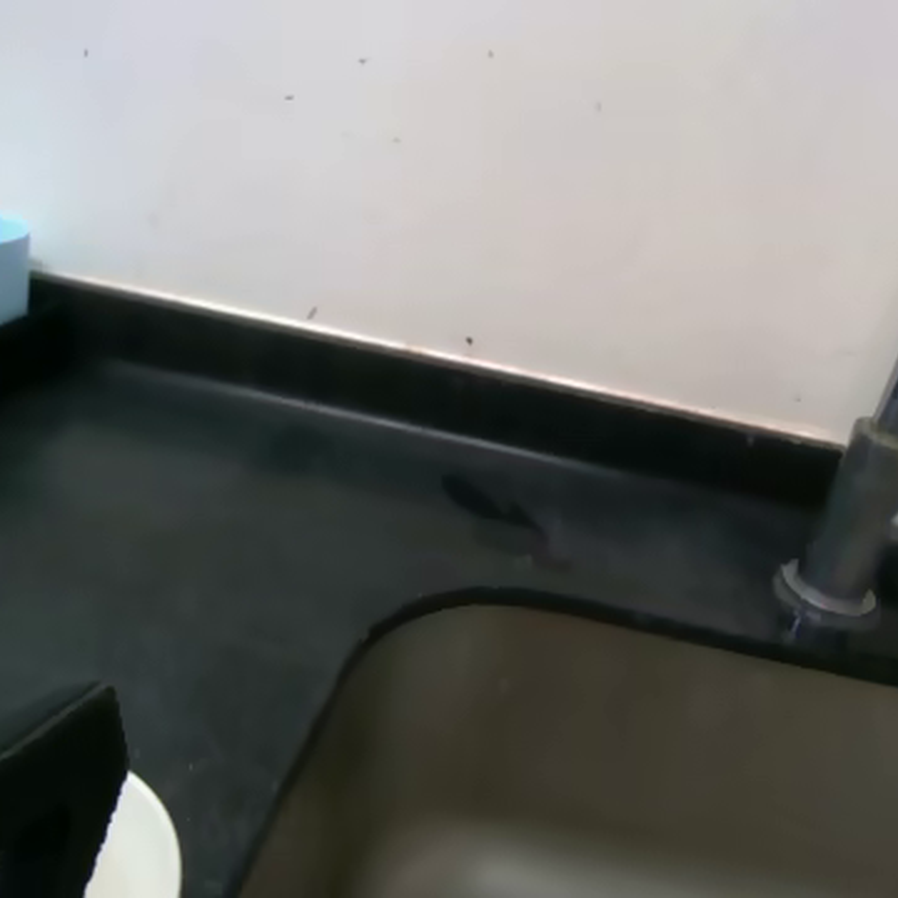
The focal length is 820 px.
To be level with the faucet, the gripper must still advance 25.9 cm.
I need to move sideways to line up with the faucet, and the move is 16.6 cm to the right.
